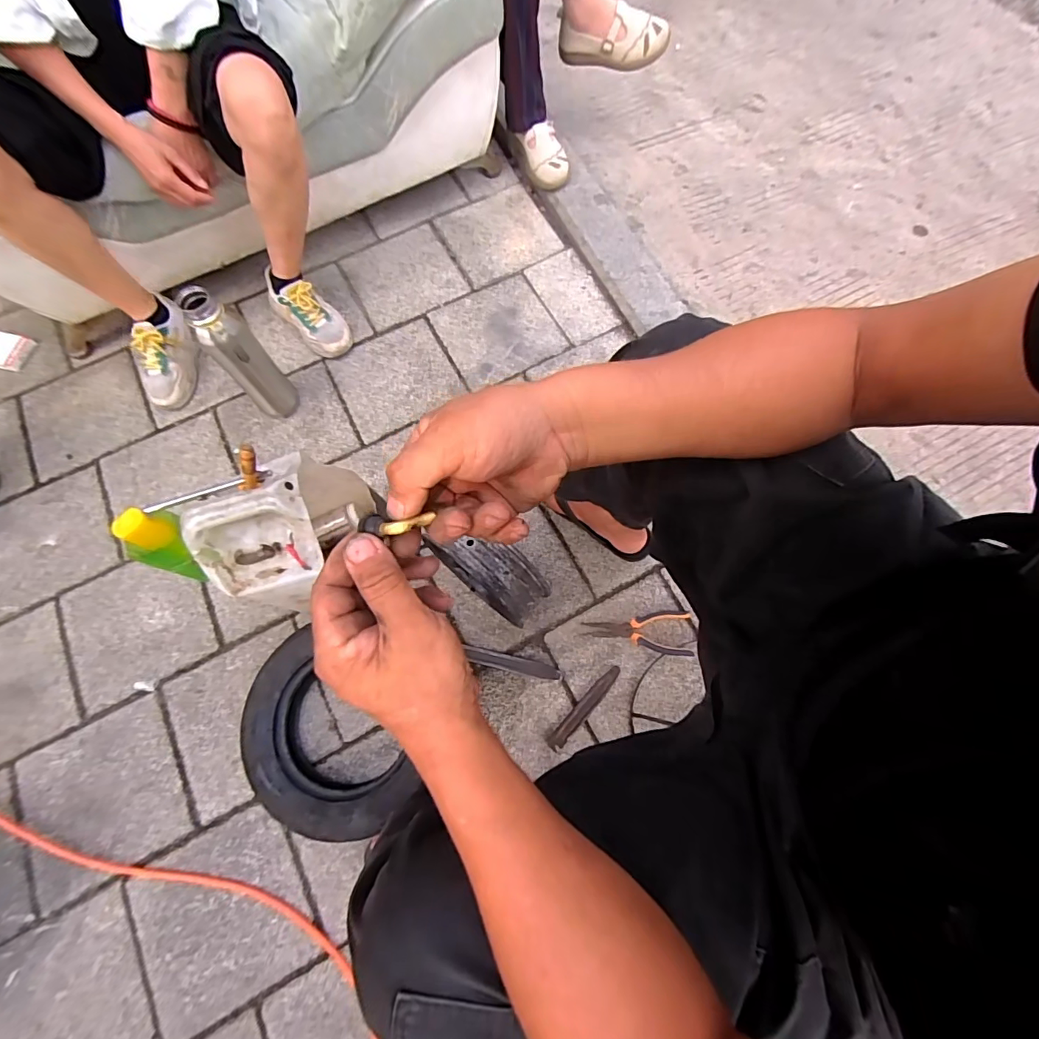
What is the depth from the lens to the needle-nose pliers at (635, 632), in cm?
84.2
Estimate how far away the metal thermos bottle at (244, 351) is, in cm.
86.3
